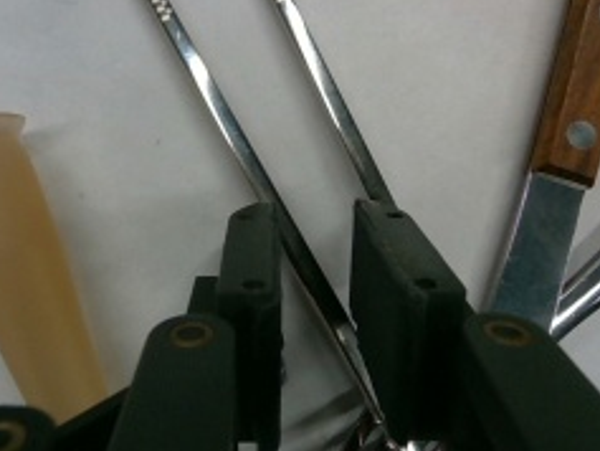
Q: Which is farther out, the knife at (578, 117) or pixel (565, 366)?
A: the knife at (578, 117)
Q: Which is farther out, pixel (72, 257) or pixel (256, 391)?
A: pixel (72, 257)
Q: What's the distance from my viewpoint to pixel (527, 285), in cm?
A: roughly 12.1 centimetres
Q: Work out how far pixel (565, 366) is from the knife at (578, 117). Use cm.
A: roughly 7.4 centimetres
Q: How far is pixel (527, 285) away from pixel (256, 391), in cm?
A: roughly 7.3 centimetres
